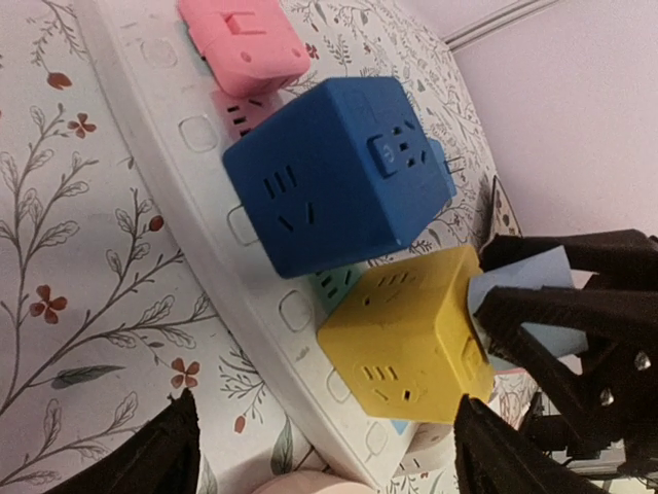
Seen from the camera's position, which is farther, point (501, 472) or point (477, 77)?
point (477, 77)

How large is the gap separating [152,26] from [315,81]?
14.9 centimetres

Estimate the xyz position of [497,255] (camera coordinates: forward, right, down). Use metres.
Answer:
(0.133, 0.070, 0.006)

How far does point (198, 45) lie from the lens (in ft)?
0.412

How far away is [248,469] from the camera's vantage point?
13.8 centimetres

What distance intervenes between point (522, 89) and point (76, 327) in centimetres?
79.1

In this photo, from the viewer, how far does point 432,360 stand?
12.0cm

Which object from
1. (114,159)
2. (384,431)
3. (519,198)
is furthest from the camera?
(519,198)

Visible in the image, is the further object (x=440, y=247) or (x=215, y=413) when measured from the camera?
(x=440, y=247)

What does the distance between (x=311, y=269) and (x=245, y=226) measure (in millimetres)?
31

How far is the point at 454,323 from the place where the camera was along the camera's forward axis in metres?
0.121

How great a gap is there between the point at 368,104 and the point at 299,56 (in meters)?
0.066

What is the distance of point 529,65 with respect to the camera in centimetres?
58.5

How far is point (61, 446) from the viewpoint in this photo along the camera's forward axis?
3.39 inches

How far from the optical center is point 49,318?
0.098m

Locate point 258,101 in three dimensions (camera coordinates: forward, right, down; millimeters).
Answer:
(149, -31, -64)

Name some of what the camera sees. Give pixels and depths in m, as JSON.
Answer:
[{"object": "plug", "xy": [526, 277], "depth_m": 0.114}, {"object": "yellow cube", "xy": [405, 334], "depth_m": 0.122}, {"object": "strip", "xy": [186, 174], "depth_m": 0.123}]

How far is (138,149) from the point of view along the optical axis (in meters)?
0.128
